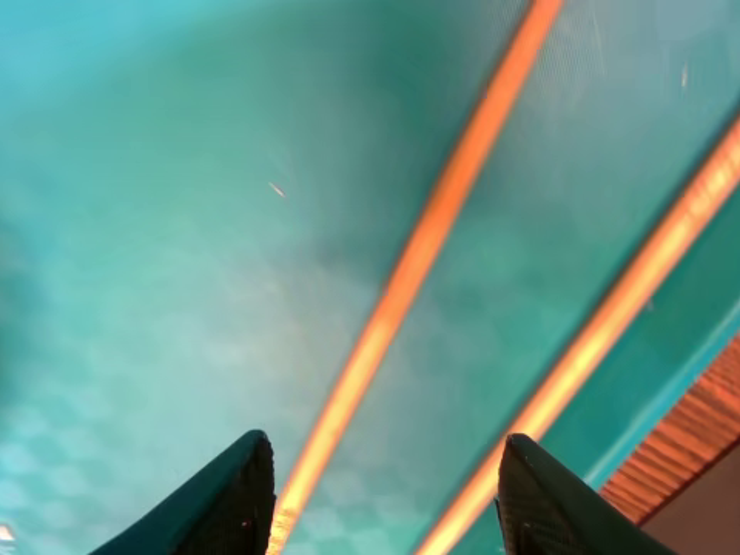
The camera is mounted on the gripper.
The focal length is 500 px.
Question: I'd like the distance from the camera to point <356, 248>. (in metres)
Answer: 0.127 m.

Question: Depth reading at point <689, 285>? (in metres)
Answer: 0.120 m.

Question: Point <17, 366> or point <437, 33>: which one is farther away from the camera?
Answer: Point <17, 366>.

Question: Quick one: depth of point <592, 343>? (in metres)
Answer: 0.129 m.

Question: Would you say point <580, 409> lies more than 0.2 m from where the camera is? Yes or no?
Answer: No.

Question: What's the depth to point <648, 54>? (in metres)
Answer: 0.103 m.

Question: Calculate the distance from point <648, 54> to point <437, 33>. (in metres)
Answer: 0.045 m.

